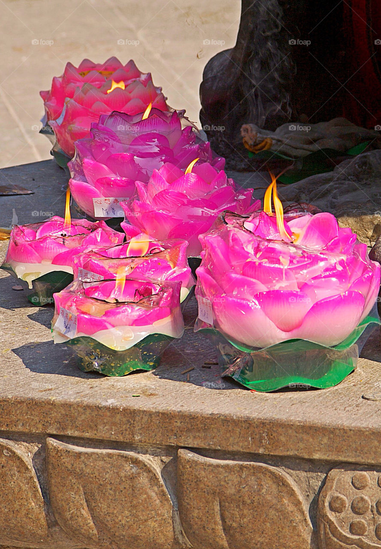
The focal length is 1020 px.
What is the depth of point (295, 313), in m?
0.796
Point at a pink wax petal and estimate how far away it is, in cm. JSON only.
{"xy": [331, 319], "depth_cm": 79.5}
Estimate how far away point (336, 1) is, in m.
1.406
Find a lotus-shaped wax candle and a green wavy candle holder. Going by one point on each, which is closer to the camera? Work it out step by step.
Lotus-shaped wax candle: at (130, 156), depth ≈ 108.3 cm
Green wavy candle holder: at (118, 359), depth ≈ 86.4 cm
Comparison: 86.4 < 108.3
Closer: green wavy candle holder
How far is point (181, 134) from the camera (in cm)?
115.2
